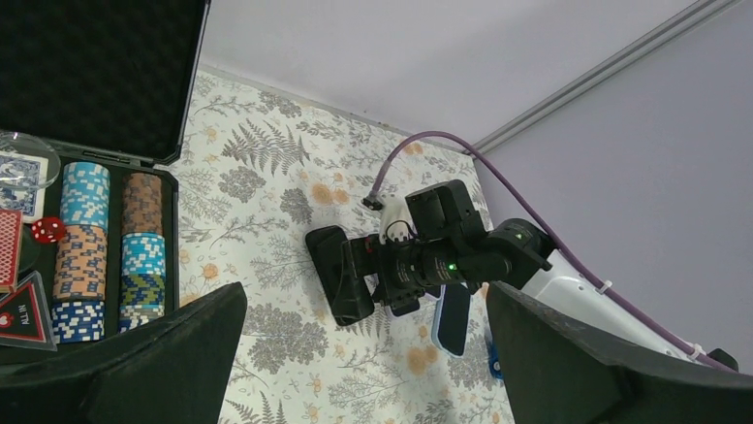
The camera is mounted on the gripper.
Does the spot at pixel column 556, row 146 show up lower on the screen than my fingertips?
No.

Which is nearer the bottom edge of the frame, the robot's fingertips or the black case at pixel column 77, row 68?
The robot's fingertips are closer to the bottom edge than the black case at pixel column 77, row 68.

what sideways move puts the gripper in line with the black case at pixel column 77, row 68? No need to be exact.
Looks like 290 millimetres to the left.

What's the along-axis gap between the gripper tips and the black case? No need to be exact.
The black case: 313 millimetres.

